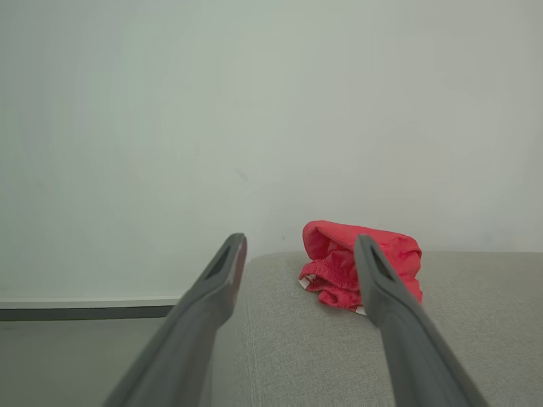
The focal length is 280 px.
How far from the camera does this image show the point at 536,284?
42.6 cm

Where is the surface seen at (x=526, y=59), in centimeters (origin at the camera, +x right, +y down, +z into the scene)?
(70.7, -40.7, 69.9)

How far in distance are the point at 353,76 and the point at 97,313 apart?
0.90 meters

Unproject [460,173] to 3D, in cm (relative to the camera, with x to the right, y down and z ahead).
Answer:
(58.1, -9.6, 79.6)

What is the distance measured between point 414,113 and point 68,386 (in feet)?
3.40

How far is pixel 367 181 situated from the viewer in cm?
76.2

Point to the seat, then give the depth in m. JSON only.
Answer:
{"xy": [508, 329], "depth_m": 0.318}

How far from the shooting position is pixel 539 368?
10.09 inches

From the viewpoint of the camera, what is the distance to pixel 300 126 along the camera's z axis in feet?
2.25

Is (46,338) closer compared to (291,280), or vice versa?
(291,280)

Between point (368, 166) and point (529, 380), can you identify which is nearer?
point (529, 380)

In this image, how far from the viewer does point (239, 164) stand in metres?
0.70

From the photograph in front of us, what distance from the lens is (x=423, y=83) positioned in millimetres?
690

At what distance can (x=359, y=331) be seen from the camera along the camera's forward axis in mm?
324

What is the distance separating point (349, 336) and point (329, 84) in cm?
56.3

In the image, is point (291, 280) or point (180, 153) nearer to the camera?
point (291, 280)

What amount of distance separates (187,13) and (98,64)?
20.0 cm

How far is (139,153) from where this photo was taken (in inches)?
26.02
